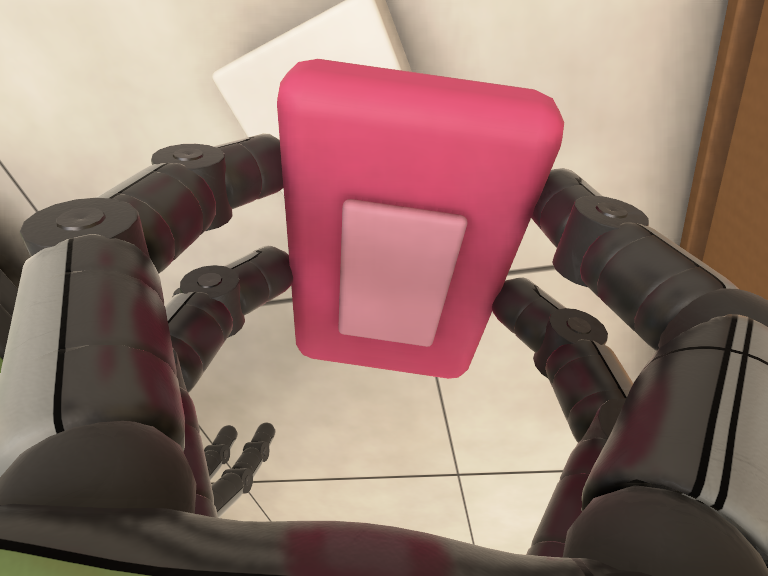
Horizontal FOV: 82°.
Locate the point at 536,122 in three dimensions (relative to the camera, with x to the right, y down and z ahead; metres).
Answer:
(0.034, -0.037, 0.099)

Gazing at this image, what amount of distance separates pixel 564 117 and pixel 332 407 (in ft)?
1.195

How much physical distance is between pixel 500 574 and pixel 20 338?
0.198 feet

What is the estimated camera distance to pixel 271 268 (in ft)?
0.447

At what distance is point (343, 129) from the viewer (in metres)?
0.102

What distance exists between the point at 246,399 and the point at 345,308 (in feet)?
1.317

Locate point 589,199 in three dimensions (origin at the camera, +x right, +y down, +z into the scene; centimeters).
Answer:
(4.8, -2.1, 10.3)

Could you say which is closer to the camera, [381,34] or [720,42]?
[381,34]

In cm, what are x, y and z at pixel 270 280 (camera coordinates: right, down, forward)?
(-3.5, -0.2, 13.5)

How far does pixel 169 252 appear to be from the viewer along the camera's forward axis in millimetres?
88

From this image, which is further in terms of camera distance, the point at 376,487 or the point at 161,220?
the point at 376,487

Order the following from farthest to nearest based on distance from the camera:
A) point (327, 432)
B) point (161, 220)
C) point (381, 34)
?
point (327, 432) → point (381, 34) → point (161, 220)

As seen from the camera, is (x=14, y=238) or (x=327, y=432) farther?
(x=327, y=432)

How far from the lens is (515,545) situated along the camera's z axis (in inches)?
25.56

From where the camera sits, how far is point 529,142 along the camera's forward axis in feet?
0.329

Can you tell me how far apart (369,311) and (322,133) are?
58 mm

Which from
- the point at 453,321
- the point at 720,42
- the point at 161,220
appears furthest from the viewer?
the point at 720,42

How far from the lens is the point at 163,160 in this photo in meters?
0.100

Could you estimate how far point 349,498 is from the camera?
24.02 inches

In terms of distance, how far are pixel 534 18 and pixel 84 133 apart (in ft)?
1.042

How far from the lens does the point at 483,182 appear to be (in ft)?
0.355

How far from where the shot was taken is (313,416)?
50.4 centimetres

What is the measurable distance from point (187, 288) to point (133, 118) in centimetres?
25.7
